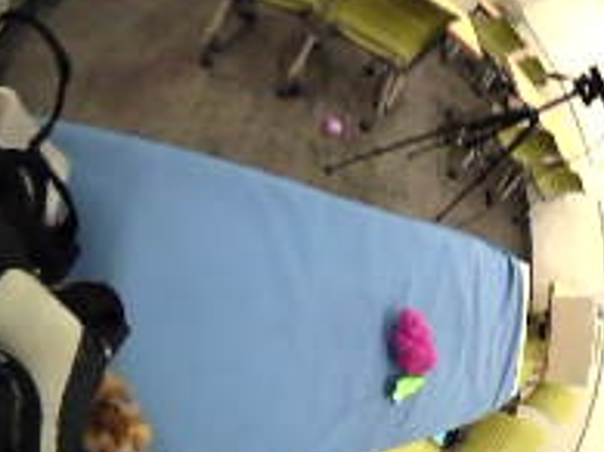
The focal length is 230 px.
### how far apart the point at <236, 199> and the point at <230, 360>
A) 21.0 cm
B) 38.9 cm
A)

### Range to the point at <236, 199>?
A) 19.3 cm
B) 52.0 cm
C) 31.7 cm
C)

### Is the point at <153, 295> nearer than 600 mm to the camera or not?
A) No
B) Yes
B)

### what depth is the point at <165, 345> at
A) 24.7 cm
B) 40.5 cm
A)

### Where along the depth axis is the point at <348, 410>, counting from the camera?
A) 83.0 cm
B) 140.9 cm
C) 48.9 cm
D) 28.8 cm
D)

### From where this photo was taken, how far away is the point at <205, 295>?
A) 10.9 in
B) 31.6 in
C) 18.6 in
A)

